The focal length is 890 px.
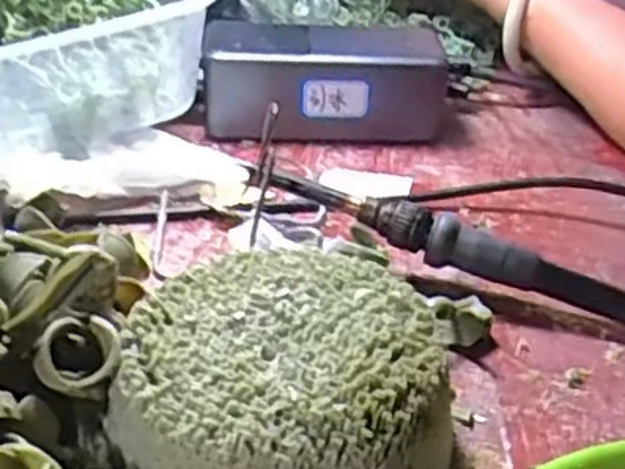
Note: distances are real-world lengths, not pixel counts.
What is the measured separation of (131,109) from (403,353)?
0.229 m

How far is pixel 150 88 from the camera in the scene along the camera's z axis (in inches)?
17.14

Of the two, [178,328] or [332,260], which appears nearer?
[178,328]

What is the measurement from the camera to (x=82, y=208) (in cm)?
40.8

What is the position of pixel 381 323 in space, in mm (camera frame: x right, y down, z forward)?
(22, 28, 279)

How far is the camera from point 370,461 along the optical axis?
247mm

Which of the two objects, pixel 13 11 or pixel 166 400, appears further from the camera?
pixel 13 11

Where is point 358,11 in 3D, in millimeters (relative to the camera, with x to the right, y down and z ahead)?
(31, -153, 611)

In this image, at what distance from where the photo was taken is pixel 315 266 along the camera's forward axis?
30.5cm

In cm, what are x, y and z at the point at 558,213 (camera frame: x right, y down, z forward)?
(12.3, -1.1, 43.9)

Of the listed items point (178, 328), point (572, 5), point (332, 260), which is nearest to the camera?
point (178, 328)

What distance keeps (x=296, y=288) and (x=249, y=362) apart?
3.8cm

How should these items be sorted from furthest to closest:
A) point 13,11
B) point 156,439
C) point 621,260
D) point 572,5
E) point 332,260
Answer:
point 572,5 > point 13,11 > point 621,260 > point 332,260 > point 156,439

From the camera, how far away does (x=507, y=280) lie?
0.362 m

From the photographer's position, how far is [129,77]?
427 millimetres

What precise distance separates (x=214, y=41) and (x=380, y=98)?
92 mm

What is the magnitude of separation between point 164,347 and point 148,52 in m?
0.193

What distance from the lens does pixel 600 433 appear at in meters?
0.307

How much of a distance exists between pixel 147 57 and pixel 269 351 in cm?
20.3

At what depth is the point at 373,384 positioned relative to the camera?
25.5cm

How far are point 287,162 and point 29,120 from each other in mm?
128

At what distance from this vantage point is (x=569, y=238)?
16.42 inches

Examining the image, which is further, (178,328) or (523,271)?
(523,271)
